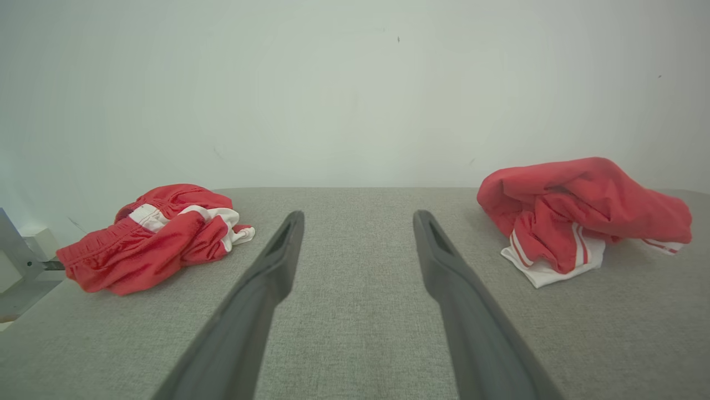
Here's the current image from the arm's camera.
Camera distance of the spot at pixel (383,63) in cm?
I'd estimate 52.3 cm.
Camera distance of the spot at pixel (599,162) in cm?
I'd estimate 23.4 cm.
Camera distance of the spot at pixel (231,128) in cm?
I'd estimate 57.9 cm.
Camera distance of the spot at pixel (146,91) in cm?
I'd estimate 54.6 cm.
